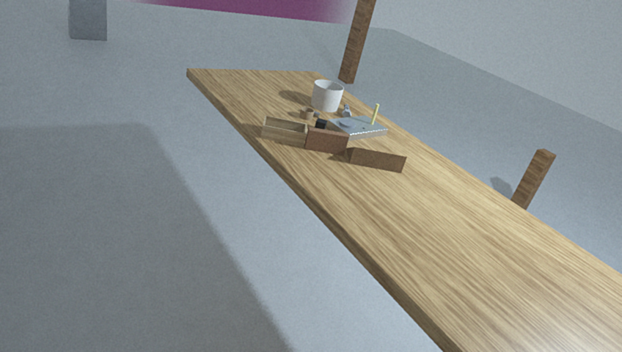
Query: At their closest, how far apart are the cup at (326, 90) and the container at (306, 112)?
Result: 7 cm
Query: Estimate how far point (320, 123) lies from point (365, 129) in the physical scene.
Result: 13 cm
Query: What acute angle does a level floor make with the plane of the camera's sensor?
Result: 61 deg
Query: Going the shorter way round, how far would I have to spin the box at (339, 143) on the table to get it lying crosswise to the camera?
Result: 4 deg
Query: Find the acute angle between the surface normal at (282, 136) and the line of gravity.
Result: 90 deg
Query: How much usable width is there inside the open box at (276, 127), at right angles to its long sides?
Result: 6 cm
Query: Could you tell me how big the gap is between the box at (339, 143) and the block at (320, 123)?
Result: 10 cm
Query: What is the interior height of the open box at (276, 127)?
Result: 3 cm
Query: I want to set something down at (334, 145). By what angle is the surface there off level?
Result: 90 deg
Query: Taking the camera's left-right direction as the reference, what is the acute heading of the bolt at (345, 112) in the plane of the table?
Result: 86 deg
